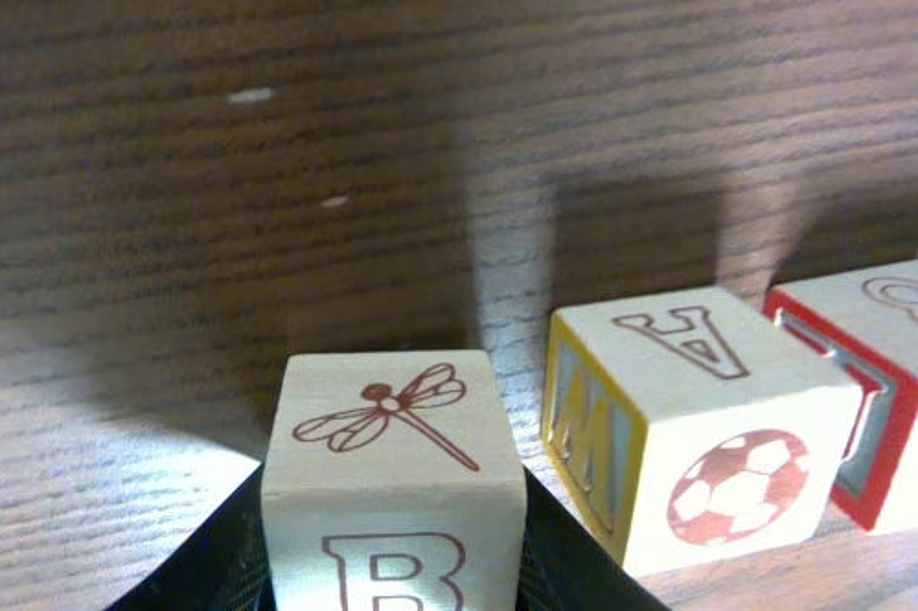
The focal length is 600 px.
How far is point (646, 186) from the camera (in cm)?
9.1
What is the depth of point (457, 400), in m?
0.081
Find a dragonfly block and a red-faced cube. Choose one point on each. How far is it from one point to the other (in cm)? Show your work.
Dragonfly block: at (394, 492), depth ≈ 6.8 cm
Red-faced cube: at (885, 317), depth ≈ 9.1 cm
Offset in the image plane ≈ 7.8 cm
Depth offset = 9.1 − 6.8 = 2.3 cm
Total distance = √(offset in the image plane² + depth offset²) = √(7.8² + 2.3²) = 8.1 cm
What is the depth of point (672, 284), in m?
0.100
